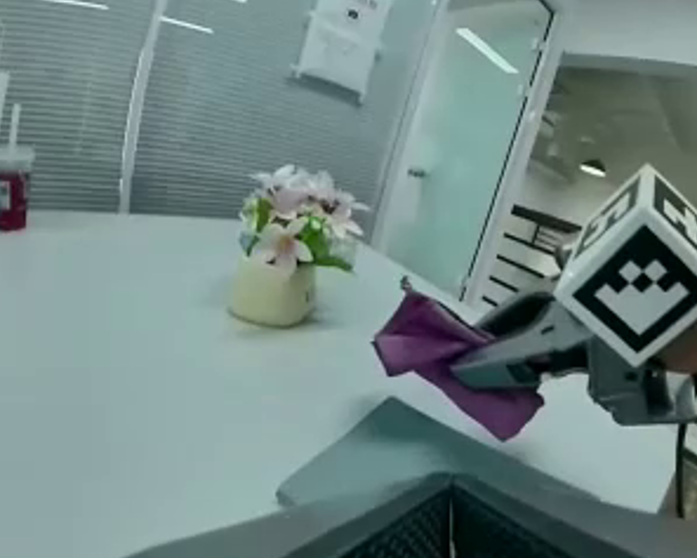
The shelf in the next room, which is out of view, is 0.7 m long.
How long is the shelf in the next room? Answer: The shelf in the next room is 0.7 m long.
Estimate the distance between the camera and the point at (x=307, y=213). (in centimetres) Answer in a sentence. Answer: It's roughly 40.2 cm from the lens.
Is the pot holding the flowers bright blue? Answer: No, the pot is cream-coloured.
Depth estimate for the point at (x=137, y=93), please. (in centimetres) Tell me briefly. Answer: Roughly 108.5 cm.
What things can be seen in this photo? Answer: Table, potted flowers, cloth, gripper, marker cube, drink cup, door
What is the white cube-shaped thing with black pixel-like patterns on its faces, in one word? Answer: Marker
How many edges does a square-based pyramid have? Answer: Eight edges
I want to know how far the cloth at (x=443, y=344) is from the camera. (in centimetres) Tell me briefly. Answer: Close to 25.7 cm.
